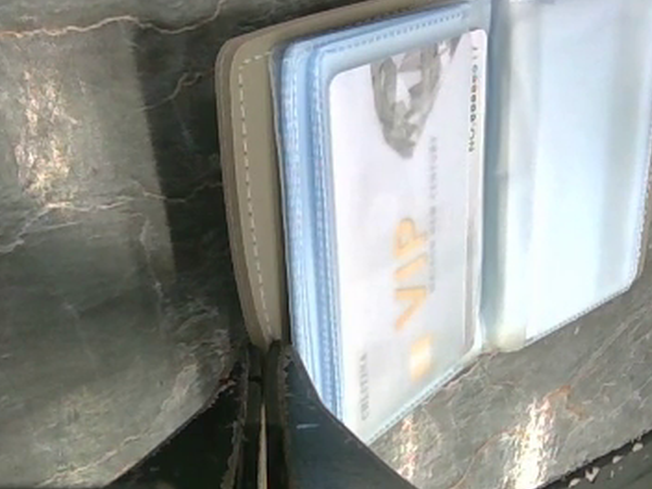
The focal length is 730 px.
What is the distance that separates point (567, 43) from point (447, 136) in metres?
0.041

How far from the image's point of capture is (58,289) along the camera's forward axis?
13.2cm

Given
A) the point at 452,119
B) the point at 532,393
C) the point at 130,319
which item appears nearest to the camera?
the point at 130,319

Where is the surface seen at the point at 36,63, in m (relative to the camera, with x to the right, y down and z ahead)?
(-0.049, -0.030, 0.119)

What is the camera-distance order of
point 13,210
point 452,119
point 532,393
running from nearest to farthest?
1. point 13,210
2. point 452,119
3. point 532,393

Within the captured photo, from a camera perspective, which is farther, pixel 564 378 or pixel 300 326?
pixel 564 378

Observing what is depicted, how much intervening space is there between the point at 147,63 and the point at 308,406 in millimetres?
68

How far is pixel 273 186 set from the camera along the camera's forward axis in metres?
0.140

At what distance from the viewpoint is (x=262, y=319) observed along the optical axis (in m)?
0.148

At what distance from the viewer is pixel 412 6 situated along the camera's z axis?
16.2cm

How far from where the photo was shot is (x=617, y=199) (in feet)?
0.704

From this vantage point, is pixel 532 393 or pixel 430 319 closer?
pixel 430 319

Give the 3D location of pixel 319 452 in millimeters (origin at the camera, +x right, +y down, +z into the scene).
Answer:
(-1, 26, 91)

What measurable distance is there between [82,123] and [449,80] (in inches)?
3.07

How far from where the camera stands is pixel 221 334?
0.159m

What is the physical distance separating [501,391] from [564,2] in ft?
0.392

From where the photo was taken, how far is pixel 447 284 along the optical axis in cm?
18.0

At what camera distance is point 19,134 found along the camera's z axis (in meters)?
0.120

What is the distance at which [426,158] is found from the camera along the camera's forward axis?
0.162m

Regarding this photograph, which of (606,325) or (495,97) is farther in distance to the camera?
(606,325)

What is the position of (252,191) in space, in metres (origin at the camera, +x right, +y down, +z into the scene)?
(-0.014, -0.010, 0.138)

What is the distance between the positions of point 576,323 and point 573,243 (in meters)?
0.055
